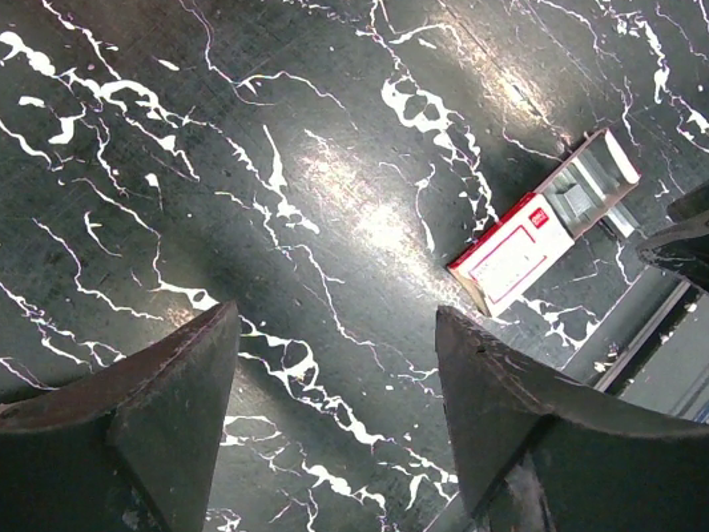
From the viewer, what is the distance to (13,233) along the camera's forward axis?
0.835ft

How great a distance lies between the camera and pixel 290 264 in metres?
0.29

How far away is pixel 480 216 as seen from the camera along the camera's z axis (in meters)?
0.31

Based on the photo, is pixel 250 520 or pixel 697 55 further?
pixel 697 55

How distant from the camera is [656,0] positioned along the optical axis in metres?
0.32

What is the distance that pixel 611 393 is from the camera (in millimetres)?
347

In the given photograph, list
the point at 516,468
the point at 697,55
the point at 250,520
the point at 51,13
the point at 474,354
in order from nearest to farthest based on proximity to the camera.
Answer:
the point at 516,468 < the point at 474,354 < the point at 51,13 < the point at 250,520 < the point at 697,55

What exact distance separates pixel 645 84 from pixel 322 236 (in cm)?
22.4

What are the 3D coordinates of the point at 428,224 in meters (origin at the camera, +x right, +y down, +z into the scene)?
(0.043, -0.024, 0.301)

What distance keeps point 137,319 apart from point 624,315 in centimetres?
30.4

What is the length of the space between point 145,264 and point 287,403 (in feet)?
0.36

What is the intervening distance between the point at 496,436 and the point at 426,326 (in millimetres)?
216

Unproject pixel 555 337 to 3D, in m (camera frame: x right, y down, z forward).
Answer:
(0.126, 0.044, 0.329)

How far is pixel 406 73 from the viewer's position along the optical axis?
288 millimetres

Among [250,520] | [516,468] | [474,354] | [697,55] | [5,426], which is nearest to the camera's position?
[5,426]

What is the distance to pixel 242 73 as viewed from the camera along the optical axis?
0.882ft

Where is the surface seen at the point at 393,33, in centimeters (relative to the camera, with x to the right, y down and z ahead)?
(2.1, -12.9, 28.3)

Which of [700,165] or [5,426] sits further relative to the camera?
[700,165]

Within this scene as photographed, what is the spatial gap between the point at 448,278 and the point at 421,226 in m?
0.04

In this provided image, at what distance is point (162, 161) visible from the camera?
0.872ft

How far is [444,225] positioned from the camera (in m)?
0.30

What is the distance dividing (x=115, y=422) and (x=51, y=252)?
22.6 cm
